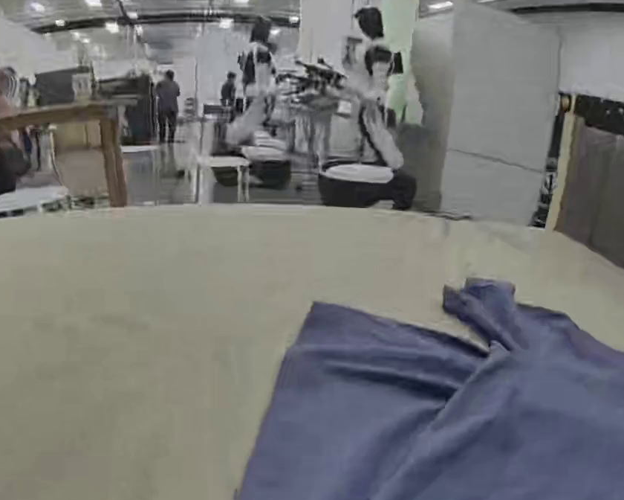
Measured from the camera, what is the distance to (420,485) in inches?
9.53

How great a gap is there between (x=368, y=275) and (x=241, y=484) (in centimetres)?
41.5

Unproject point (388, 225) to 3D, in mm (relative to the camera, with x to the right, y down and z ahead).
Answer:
(164, -57, 921)

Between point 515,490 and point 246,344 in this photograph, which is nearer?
point 515,490

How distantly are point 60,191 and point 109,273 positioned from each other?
0.932 meters

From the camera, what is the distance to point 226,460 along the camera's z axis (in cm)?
24.3

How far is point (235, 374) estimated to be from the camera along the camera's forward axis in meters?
0.338

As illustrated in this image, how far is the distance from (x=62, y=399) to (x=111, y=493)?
0.356 ft

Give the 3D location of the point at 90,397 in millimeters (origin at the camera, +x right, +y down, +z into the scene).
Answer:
(-169, 109, 277)

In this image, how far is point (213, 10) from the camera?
248.57 inches

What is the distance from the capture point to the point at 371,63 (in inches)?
111.51

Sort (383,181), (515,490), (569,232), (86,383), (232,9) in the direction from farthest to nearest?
(232,9) → (383,181) → (569,232) → (86,383) → (515,490)

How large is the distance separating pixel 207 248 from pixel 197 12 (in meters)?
7.076

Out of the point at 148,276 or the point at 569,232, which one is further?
the point at 569,232

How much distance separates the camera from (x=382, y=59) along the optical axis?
2.801 meters

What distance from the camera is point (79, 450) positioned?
22.6 centimetres

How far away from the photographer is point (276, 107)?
3.828m

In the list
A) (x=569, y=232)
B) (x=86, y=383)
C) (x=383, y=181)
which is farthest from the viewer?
(x=383, y=181)

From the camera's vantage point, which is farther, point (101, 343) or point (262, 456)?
point (101, 343)

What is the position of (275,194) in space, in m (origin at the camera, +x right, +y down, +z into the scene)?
(-0.286, -0.464, 3.548)

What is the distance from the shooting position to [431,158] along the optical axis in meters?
3.397

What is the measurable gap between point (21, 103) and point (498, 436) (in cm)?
252.8

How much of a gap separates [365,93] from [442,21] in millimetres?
1062
